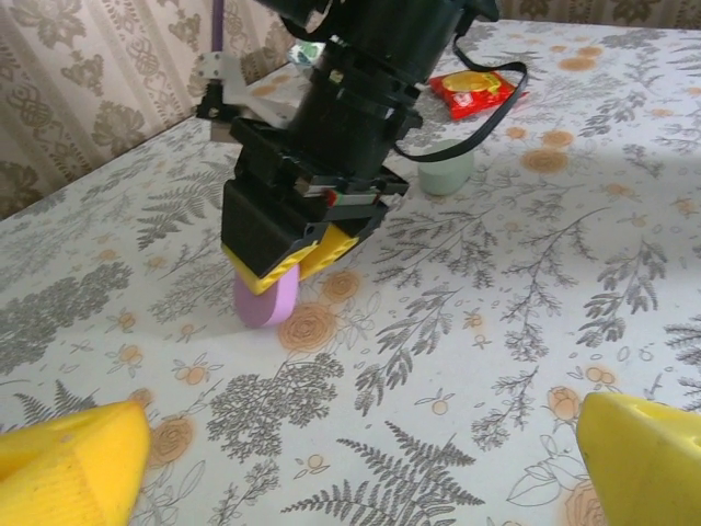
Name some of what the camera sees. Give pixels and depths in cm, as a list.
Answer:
- red packet [472, 94]: 46.2 cm

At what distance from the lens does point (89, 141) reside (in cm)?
51.7

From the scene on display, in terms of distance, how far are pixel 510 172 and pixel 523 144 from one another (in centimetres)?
5.1

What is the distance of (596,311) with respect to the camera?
0.864ft

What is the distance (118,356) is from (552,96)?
0.484m

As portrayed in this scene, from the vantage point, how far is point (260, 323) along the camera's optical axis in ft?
0.934

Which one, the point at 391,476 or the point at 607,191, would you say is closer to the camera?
the point at 391,476

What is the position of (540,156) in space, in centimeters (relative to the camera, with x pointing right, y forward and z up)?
(17.0, 38.8, 9.8)

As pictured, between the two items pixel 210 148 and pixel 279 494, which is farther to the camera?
pixel 210 148

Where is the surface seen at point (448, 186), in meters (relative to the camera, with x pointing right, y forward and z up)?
(0.080, 0.361, 0.065)

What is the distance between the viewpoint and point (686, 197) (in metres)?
0.321

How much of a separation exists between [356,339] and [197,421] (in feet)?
0.354

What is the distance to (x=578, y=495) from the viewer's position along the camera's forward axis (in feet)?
0.641

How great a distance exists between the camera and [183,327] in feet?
1.016

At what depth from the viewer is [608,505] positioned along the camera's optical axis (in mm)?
85

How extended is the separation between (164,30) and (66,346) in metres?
0.422

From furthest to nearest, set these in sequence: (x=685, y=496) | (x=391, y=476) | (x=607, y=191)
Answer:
(x=607, y=191) > (x=391, y=476) > (x=685, y=496)

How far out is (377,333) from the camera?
0.913ft
